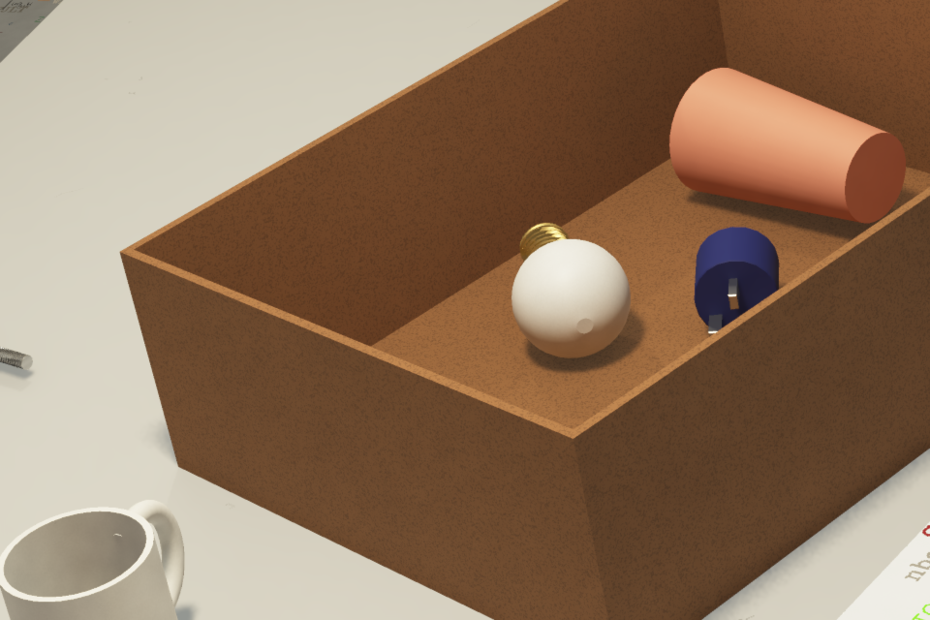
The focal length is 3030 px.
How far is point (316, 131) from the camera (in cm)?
174.5
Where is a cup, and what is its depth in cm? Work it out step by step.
Position in the image: (783, 150)
Edges: (672, 121), (905, 168)
Size in pixels = √((905 − 672)² + (168 − 121)²) = 238 px
True size ≈ 12.3 cm
Depth = focal length × true size ÷ size in pixels = 3030 × 12.3 ÷ 238 = 156.6 cm
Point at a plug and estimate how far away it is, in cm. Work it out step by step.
Position in the image: (733, 275)
Edges: (695, 296), (771, 243)
Size in pixels = √((771 − 695)² + (296 − 243)²) = 93 px
True size ≈ 4.7 cm
Depth = focal length × true size ÷ size in pixels = 3030 × 4.7 ÷ 93 = 153.1 cm
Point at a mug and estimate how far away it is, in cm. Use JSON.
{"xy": [92, 563], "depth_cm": 129.1}
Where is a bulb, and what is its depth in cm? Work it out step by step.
Position in the image: (569, 294)
Edges: (519, 272), (624, 324)
Size in pixels = √((624 − 519)² + (324 − 272)²) = 117 px
True size ≈ 5.6 cm
Depth = focal length × true size ÷ size in pixels = 3030 × 5.6 ÷ 117 = 145.0 cm
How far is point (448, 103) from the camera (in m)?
1.506
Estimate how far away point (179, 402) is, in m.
1.421
